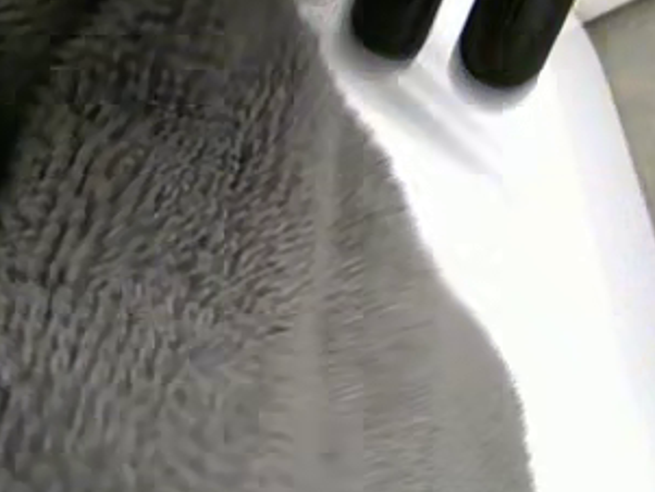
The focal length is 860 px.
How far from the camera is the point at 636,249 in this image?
2.148 feet

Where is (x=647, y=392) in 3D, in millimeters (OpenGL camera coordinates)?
(187, -85, -549)

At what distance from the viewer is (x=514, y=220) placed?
1.520 feet

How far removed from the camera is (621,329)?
1.804 ft

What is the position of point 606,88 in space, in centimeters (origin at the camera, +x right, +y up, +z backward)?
(24.8, 14.3, -79.3)

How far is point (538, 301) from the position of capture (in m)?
0.45

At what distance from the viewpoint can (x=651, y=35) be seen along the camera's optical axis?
0.80 m

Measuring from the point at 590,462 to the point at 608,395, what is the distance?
0.06 meters

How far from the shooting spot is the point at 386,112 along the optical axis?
0.38 metres

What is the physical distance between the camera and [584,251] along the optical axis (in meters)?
0.55

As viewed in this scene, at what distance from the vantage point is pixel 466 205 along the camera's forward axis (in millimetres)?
418

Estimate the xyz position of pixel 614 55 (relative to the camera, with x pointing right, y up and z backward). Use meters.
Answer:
(0.264, 0.177, -0.813)

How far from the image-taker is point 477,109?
47.8 cm
